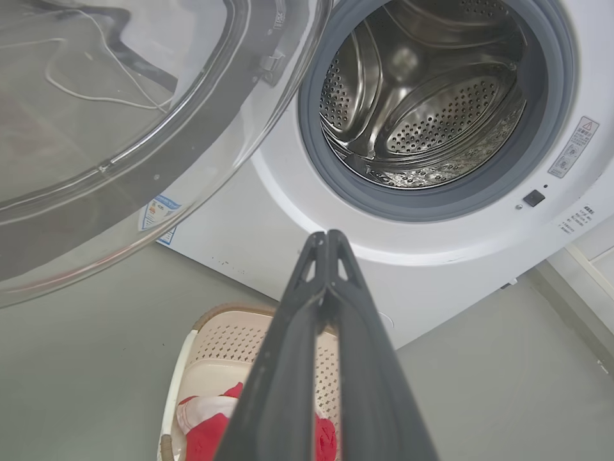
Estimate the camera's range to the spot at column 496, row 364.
94 cm.

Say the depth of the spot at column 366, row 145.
84 cm.

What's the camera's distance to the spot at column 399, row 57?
69 cm.

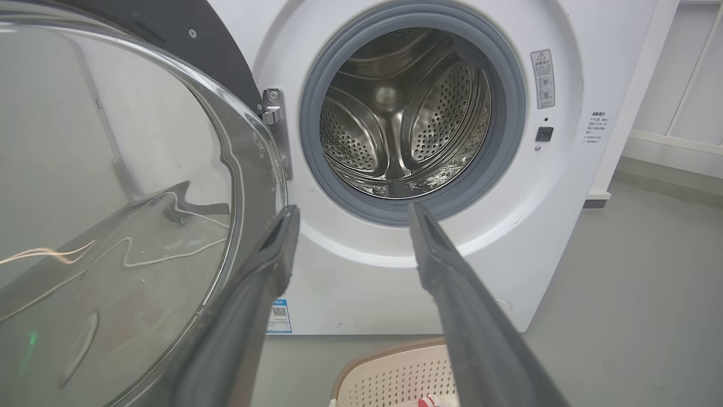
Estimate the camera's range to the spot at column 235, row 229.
31 cm.

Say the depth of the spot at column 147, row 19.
21 cm.

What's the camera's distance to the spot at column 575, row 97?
39 cm.

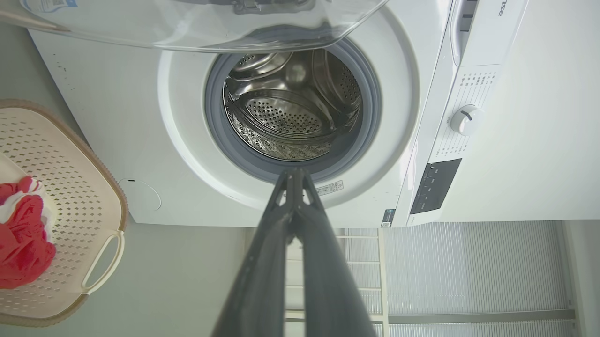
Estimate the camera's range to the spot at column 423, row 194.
55 cm.

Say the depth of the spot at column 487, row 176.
54 cm.

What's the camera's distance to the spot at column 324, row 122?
87 cm.

